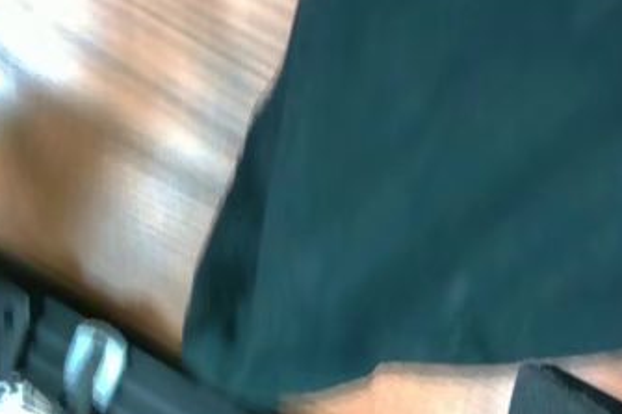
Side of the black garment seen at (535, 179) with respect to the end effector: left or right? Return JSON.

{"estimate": "right"}

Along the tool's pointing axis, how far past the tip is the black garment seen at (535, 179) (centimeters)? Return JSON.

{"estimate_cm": 9.3}

